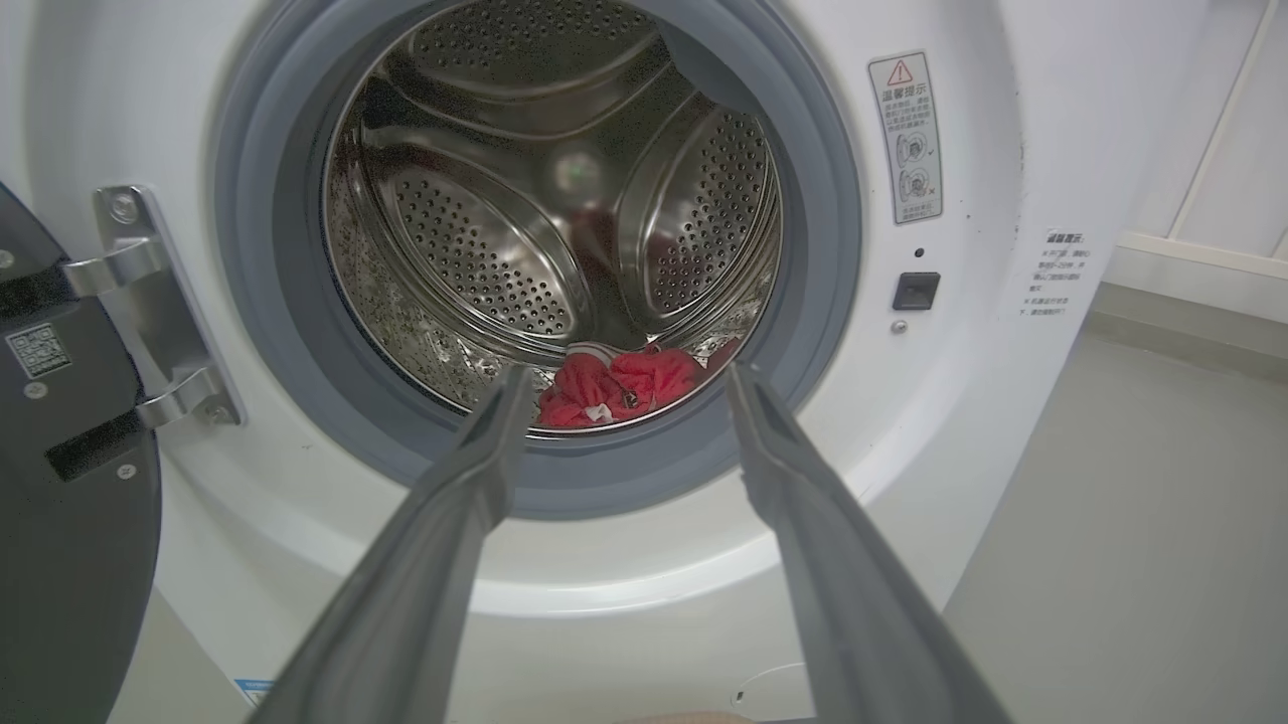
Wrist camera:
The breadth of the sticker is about 2.6 cm.
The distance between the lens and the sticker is 24.0 cm.
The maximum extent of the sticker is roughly 8.2 cm.
